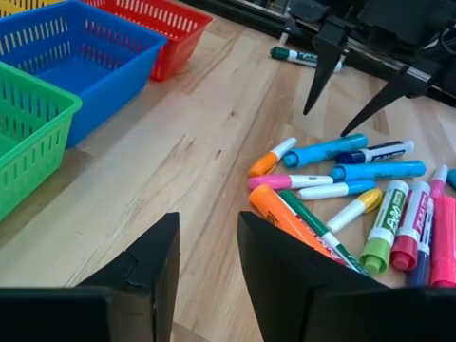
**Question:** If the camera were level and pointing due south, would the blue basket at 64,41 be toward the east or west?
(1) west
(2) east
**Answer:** 2

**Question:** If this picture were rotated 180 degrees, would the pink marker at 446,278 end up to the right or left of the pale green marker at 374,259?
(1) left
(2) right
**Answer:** 1

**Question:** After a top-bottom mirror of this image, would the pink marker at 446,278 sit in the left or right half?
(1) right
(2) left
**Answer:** 1

